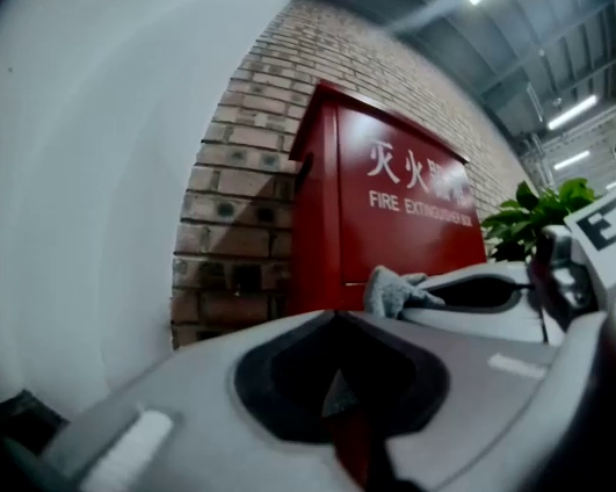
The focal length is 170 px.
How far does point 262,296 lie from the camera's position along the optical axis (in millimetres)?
318

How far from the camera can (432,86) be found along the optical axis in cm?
75.5

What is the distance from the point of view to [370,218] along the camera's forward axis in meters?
0.167

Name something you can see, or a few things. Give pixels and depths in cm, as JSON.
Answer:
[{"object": "cloth", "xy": [396, 291], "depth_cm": 10.6}, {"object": "box", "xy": [400, 222], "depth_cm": 17.8}]

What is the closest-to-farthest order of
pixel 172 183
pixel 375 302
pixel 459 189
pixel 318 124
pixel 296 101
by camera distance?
pixel 375 302, pixel 318 124, pixel 459 189, pixel 172 183, pixel 296 101

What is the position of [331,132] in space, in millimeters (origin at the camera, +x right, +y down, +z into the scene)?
(24, -127, 171)

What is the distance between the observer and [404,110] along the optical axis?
1.802 feet

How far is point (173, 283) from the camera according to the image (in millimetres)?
276

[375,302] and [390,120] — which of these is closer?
[375,302]

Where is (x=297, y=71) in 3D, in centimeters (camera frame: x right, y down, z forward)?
(-5.2, -57.7, 41.7)

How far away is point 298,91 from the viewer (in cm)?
40.4

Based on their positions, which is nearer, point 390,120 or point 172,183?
point 390,120

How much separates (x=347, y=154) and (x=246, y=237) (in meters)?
0.235

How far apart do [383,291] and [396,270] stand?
2.89 inches

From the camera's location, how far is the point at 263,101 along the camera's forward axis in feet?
1.210

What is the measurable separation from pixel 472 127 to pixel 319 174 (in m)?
1.756

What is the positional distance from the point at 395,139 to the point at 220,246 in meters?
0.337

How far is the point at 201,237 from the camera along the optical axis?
0.986 feet
